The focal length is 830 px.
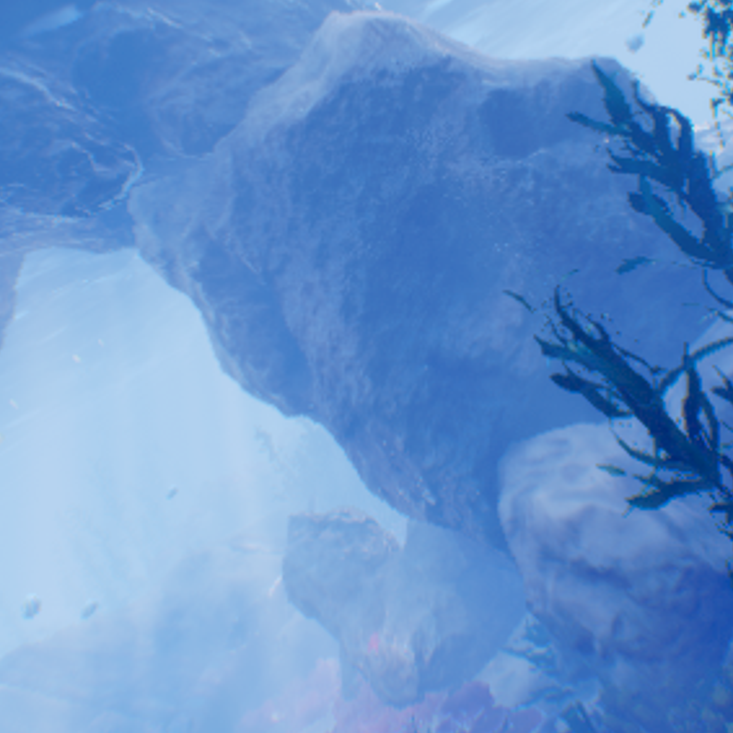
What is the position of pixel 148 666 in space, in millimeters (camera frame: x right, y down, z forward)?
(-6122, 8128, 26036)

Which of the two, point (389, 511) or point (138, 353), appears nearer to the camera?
point (389, 511)

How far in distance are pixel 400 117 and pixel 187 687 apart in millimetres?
18978

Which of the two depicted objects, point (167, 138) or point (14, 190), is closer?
point (14, 190)

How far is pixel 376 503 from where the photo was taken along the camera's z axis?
3346 cm

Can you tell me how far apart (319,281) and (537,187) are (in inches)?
143

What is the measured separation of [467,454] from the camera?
13.1 metres

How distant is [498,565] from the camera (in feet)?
53.4

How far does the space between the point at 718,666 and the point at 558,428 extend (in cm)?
371

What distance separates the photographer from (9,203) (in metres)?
12.9

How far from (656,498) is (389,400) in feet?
25.0

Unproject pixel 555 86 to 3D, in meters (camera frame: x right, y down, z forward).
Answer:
(2.70, -4.02, 11.19)

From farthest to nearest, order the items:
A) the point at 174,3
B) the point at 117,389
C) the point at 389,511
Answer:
the point at 117,389
the point at 389,511
the point at 174,3

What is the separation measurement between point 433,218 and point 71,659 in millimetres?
19668

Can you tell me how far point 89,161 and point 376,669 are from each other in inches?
393

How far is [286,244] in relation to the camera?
13103mm

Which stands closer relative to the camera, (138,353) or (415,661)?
(415,661)

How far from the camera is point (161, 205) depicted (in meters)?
15.0

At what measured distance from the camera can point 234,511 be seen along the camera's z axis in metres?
45.3

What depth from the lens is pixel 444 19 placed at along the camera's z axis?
1045 inches

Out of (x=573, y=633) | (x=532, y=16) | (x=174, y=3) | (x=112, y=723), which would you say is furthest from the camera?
(x=532, y=16)

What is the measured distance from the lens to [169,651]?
87.6ft

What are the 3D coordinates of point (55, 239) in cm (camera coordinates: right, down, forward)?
(-578, -248, 1550)
